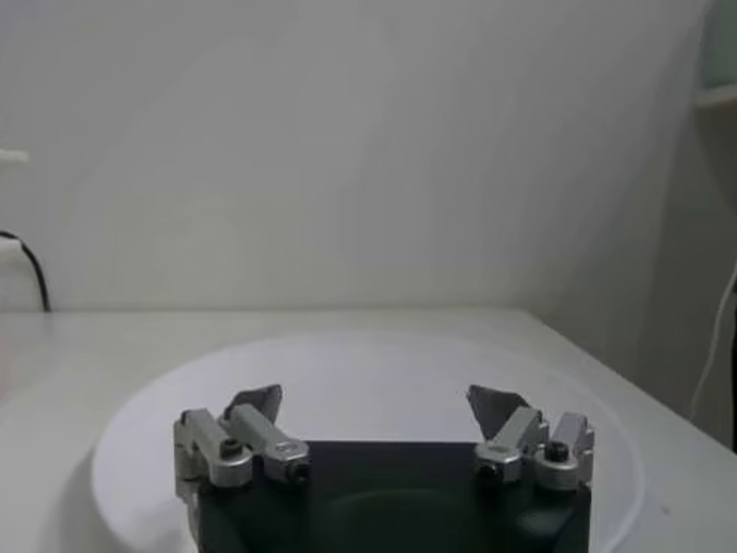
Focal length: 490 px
[request] I want the one farther from the camera, the point at (x=155, y=427) or the point at (x=242, y=137). Answer in a sentence.
[reply] Of the point at (x=155, y=427) and the point at (x=242, y=137), the camera is farther from the point at (x=242, y=137).
[request] Of the point at (x=460, y=193) and the point at (x=536, y=382), which has the smaller depth? Answer in a sentence.
[reply] Comparing the point at (x=460, y=193) with the point at (x=536, y=382), the nearer to the camera is the point at (x=536, y=382).
[request] Tell me the distance between the point at (x=460, y=193) and the point at (x=383, y=305). No need to be exact. Answer in a sentence.
[reply] The vector from the point at (x=460, y=193) to the point at (x=383, y=305) has a length of 0.18 metres.
[request] Please verify whether the lens is less than 0.31 metres from the point at (x=383, y=305). Reply YES or NO.
[reply] NO
[request] The point at (x=386, y=205) — depth? No need to be exact. Answer in a sentence.
[reply] The depth of the point at (x=386, y=205) is 0.64 metres.
[request] please estimate depth for the point at (x=664, y=75)
No need to be exact. Answer in a sentence.
[reply] The picture puts the point at (x=664, y=75) at a depth of 0.64 metres.
[request] Please determine how far apart the point at (x=242, y=137) and the point at (x=386, y=205) are. No need to be exact. Answer in a sentence.
[reply] From the point at (x=242, y=137) to the point at (x=386, y=205) it is 0.20 metres.
